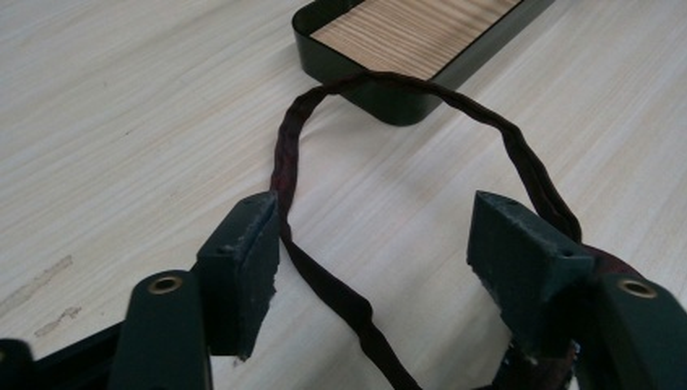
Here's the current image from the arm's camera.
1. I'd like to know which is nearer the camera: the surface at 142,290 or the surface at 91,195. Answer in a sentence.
The surface at 142,290 is closest.
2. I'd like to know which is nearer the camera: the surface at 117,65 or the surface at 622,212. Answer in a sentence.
The surface at 622,212 is closest.
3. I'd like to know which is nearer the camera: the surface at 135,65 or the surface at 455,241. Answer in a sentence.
The surface at 455,241 is closest.
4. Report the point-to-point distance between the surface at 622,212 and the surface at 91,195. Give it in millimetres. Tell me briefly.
Roughly 268 mm in a straight line.
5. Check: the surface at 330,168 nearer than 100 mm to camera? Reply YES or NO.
NO
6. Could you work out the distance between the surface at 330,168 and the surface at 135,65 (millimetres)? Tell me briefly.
Approximately 164 mm.
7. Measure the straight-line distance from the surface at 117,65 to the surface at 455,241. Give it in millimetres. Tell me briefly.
roughly 248 mm
